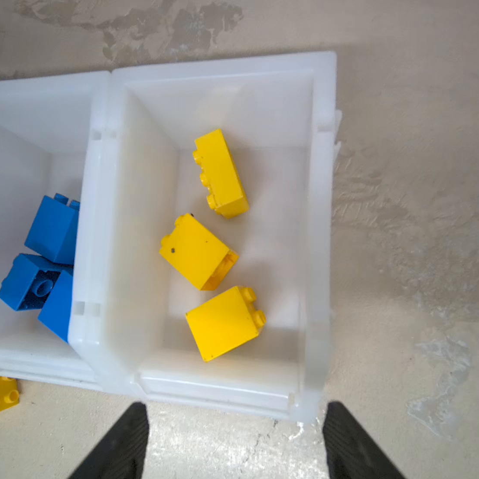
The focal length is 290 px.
> If this photo were mirrored top-to-bottom, would the bigger yellow square brick at [225, 322] appear on the right or left of the small blue lego at [51, 237]?
(A) right (B) left
(A)
> Which direction in the camera image, left or right, would you advise sending the gripper so it ends up nearer the small blue lego at [51, 237]?
(A) right (B) left
(B)
